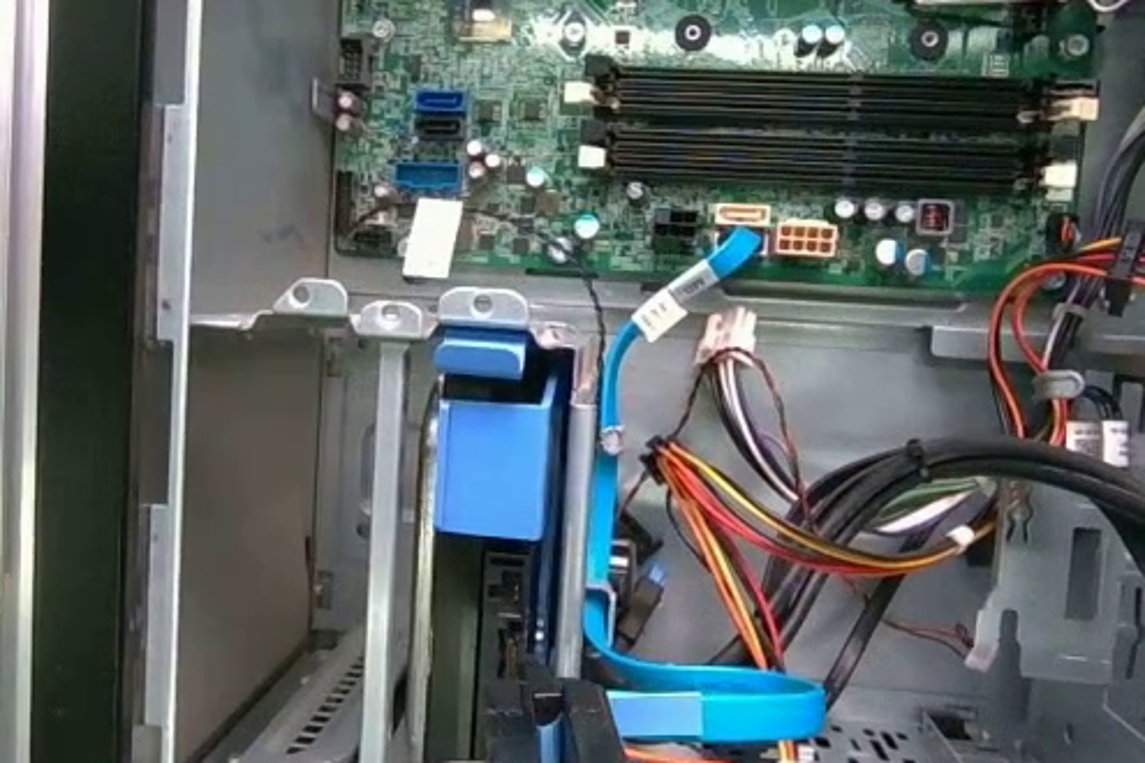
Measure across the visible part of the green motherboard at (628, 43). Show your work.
Physical span ≈ 24.3 cm
Edges: (343, 43), (1097, 43)
Span in pixels = 1097 - 343 = 754 px
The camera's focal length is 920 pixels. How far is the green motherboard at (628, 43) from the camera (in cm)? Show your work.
Distance = focal length × physical span / span in pixels = 920 × 24.3 / 754 = 29.6 cm
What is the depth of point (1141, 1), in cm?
27.9
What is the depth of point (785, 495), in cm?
28.8
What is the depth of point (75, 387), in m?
0.171
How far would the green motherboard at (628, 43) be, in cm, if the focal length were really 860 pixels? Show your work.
Distance = focal length × physical span / span in pixels = 860 × 24.3 / 754 = 27.7 cm
